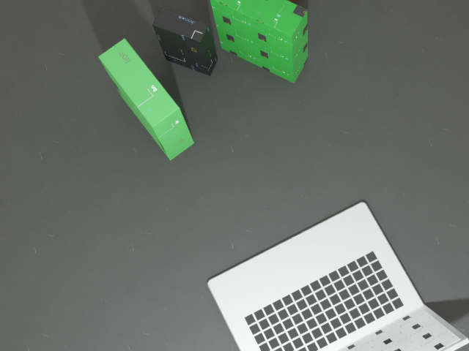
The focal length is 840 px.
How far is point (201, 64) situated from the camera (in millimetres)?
1629

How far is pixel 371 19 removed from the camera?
1.67 meters

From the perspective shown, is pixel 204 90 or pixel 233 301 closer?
pixel 233 301

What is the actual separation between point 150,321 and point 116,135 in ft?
1.22

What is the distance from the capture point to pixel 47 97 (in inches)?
66.44

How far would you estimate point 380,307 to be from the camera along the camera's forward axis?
1.50m

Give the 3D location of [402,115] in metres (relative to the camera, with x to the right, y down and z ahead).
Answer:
(0.321, -0.114, 1.613)

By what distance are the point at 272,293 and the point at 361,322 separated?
166 mm

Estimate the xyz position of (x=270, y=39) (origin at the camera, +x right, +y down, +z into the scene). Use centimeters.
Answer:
(6.5, -24.3, 151.1)

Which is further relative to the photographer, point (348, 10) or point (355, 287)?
point (348, 10)

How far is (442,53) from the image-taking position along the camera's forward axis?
164.1cm

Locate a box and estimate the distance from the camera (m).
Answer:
[185, 41], 1.546 m

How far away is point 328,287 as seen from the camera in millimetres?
1520

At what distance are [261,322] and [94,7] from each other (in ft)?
2.40

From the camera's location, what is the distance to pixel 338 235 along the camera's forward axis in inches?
60.87

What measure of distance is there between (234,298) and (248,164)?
0.853 ft

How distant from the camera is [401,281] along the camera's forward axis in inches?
59.57

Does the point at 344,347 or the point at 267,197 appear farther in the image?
the point at 267,197
